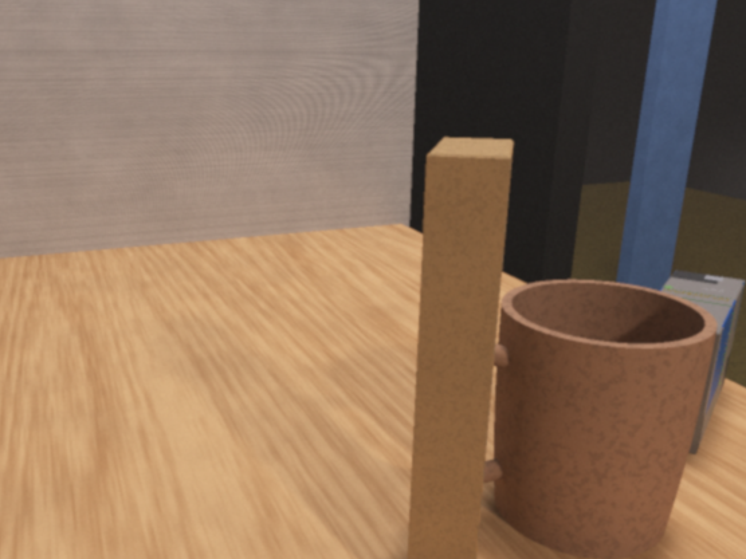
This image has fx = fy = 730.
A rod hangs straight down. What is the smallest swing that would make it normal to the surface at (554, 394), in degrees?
89 degrees.
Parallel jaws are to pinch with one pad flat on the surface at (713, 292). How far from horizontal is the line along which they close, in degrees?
90 degrees.
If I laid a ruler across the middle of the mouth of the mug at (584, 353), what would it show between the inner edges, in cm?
8.3 centimeters.
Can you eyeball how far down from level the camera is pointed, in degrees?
17 degrees.
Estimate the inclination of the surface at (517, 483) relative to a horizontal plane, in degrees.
85 degrees.
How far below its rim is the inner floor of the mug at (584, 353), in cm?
10.2 centimeters.
